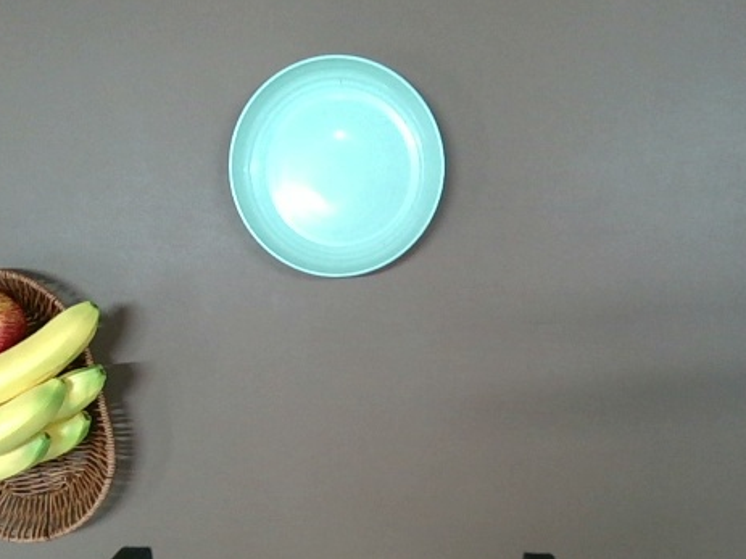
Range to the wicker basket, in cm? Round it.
Approximately 65 centimeters.
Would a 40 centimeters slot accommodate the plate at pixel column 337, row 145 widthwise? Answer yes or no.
Yes
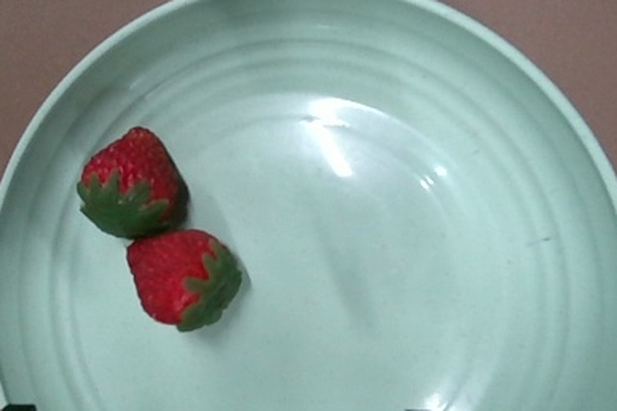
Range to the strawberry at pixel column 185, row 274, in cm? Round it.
Approximately 18 centimeters.
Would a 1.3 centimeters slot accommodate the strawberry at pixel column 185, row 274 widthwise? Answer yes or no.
No
